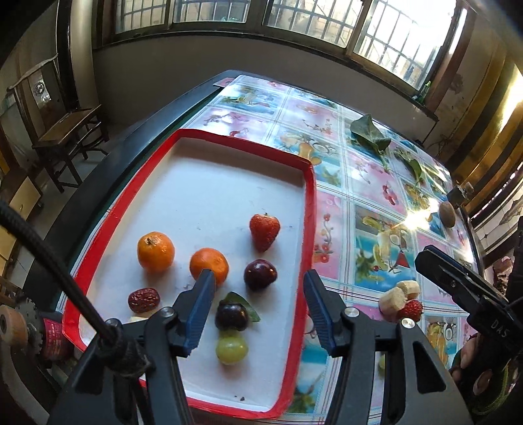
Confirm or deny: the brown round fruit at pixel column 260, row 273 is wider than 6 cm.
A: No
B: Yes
A
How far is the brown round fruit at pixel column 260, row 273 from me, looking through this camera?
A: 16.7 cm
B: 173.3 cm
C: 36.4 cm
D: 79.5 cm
A
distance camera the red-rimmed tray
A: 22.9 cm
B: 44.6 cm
A
